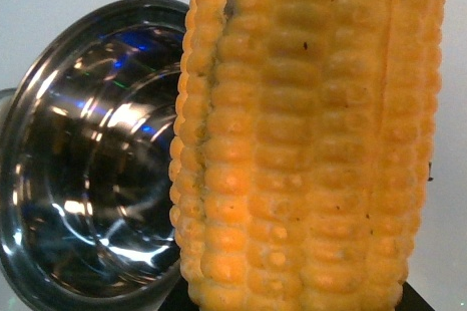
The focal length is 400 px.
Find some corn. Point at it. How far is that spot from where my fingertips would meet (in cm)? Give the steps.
Where the fingertips would meet: at (281, 231), depth ~ 10.0 cm
Corn: at (310, 147), depth ~ 6.2 cm
Ahead = object depth - fingertip depth = 6.2 - 10.0 = -3.8 cm
Right of the fingertips ~ 0.2 cm
Down from the fingertips ~ -2.1 cm
Total distance = sqrt(ahead**2 + right**2 + down**2) = sqrt((-3.8)**2 + 0.2**2 + (-2.1)**2) = 4.3 cm
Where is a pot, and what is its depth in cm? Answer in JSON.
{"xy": [39, 126], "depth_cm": 35.8}
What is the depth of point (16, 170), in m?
0.343
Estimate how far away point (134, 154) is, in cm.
39.3
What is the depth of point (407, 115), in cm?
6.4
